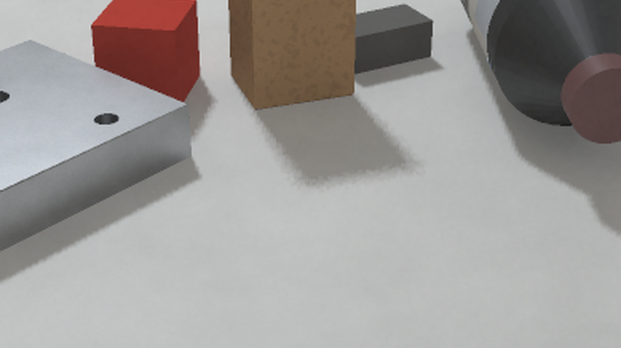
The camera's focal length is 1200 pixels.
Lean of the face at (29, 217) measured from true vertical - 0°
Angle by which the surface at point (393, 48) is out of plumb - 0°
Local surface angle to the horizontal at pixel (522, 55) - 81°
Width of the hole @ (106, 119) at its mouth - 10 millimeters
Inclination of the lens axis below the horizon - 29°
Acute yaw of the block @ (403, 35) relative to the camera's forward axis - 61°
